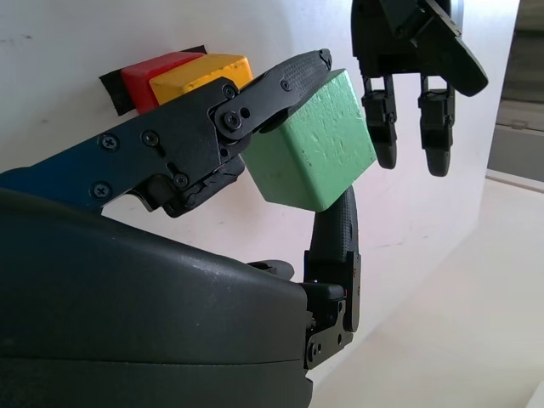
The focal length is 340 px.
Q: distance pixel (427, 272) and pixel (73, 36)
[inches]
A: Around 30.7 inches.
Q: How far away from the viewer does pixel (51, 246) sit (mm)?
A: It's roughly 49 millimeters from the lens.
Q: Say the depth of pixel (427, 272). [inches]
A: 30.4 inches, roughly.
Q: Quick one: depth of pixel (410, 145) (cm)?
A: Its depth is about 53.1 centimeters.
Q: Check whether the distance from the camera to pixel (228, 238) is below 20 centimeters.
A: No
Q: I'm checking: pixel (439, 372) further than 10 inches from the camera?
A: Yes
